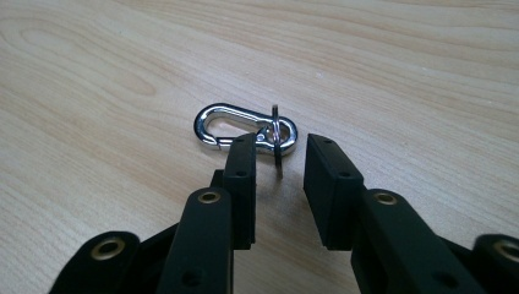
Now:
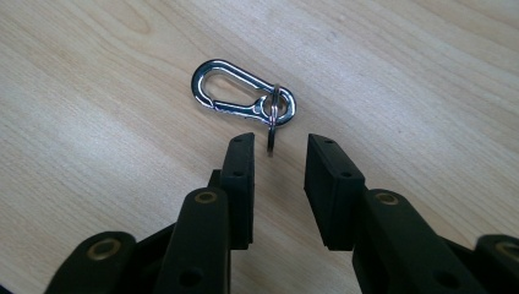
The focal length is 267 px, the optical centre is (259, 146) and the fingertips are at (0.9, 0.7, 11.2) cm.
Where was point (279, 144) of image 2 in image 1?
[286, 172]
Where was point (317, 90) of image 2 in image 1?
[315, 118]
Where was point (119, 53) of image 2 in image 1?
[126, 113]
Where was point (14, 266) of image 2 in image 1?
out of view
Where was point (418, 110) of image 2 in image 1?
[416, 122]
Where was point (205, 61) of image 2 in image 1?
[205, 107]
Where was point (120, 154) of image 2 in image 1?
[121, 206]
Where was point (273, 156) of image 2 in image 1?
[281, 183]
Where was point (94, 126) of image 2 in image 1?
[97, 181]
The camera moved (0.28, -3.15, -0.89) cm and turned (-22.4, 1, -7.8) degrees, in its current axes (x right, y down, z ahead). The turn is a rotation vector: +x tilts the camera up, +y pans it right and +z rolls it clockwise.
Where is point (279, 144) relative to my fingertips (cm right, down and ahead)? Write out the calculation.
Same point in image 1: (286, 172)
Lens distortion: small
Without the rotation = (286, 172) rotated by (22.4, -1, 7.8) degrees = (286, 69)
Parallax in y = 69 − 144 = -75 px
Pixels from centre = 69 − 146 = -77 px
Depth = (focal length × move down − pixels from centre × move ahead) ÷ parallax = (267 × (-3.15) − (-77) × (-0.89)) ÷ (-75) = (-841.05 − 68.53) ÷ (-75) = -909.58 ÷ (-75) = 12.1 cm
Right of the camera = (x − centre x) × depth ÷ focal length = (279 − 259) × 12.1 ÷ 267 = 0.9 cm
Down from the camera = (y − centre y) × depth ÷ focal length = (144 − 146) × 12.1 ÷ 267 = -0.1 cm
Offset = (right, down, depth) − fingertips = (0.9, -0.1, 12.1) − (0.9, 0.7, 11.2) = (0.0, -0.8, 0.9) cm
Between the fingers? maybe
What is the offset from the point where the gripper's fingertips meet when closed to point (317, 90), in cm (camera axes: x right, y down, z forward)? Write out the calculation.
Same point in image 1: (315, 118)
Lens distortion: small
Without the rotation = (315, 118) rotated by (22.4, -1, 7.8) degrees = (328, 12)
Parallax in y = 12 − 90 = -78 px
Pixels from centre = 12 − 146 = -134 px
Depth = (focal length × move down − pixels from centre × move ahead) ÷ parallax = (267 × (-3.15) − (-134) × (-0.89)) ÷ (-78) = (-841.05 − 119.26) ÷ (-78) = -960.31 ÷ (-78) = 12.3 cm
Right of the camera = (x − centre x) × depth ÷ focal length = (317 − 259) × 12.3 ÷ 267 = 2.7 cm
Down from the camera = (y − centre y) × depth ÷ focal length = (90 − 146) × 12.3 ÷ 267 = -2.6 cm
Offset = (right, down, depth) − fingertips = (2.7, -2.6, 12.3) − (0.9, 0.7, 11.2) = (1.8, -3.3, 1.1) cm
Between the fingers? no
